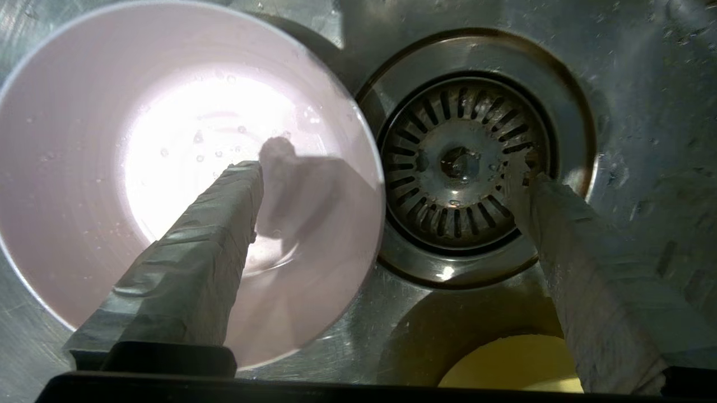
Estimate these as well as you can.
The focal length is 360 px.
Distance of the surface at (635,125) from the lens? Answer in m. 0.180
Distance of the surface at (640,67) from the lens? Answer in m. 0.177
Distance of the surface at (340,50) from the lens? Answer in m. 0.167
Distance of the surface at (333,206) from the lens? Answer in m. 0.174
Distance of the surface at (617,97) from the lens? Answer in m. 0.178
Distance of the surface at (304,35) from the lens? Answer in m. 0.166
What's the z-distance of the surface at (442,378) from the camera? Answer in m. 0.202
